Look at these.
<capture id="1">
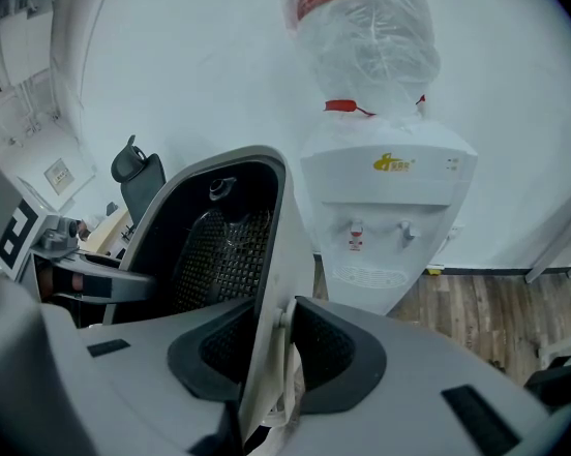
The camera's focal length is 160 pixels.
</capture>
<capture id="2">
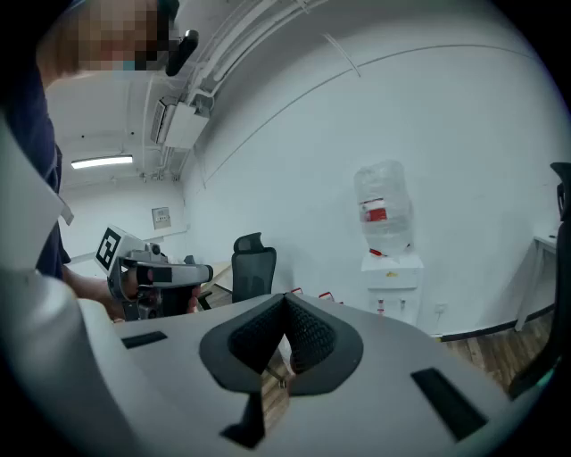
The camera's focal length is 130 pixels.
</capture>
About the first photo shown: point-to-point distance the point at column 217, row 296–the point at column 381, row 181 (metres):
0.28
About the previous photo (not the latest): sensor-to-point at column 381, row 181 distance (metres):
0.23
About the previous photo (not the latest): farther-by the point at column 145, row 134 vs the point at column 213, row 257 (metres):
0.55
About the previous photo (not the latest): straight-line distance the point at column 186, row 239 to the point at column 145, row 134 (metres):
1.14
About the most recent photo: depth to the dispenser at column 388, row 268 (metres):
0.51
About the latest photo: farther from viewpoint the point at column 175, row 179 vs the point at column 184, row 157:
point at column 175, row 179
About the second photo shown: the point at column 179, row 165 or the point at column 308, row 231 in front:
point at column 308, row 231
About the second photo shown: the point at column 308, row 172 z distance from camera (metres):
0.92
